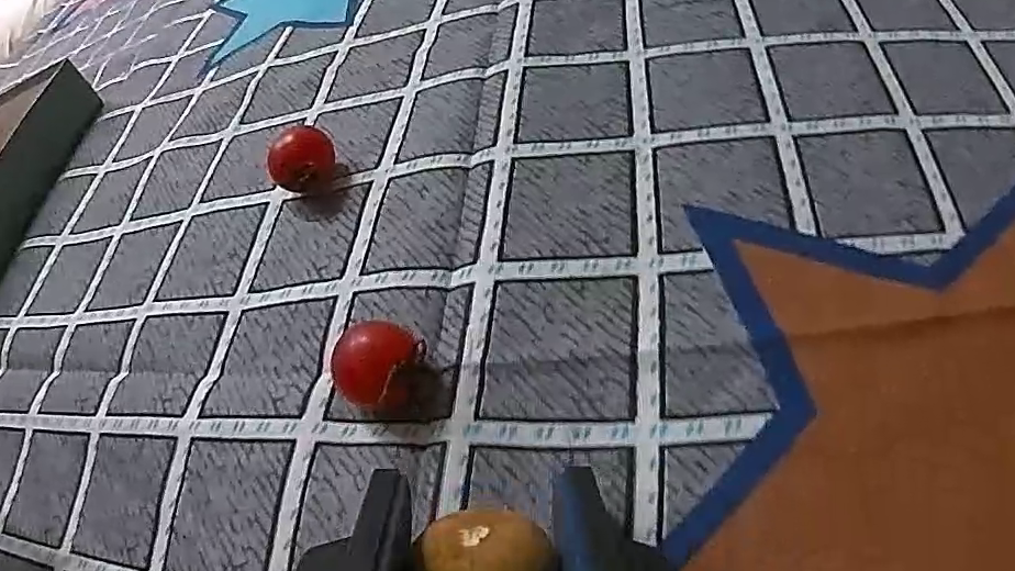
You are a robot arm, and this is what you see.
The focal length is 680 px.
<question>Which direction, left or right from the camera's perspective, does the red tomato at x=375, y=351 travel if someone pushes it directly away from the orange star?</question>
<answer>left</answer>
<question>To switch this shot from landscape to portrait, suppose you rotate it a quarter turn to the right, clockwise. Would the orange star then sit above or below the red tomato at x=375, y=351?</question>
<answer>below</answer>
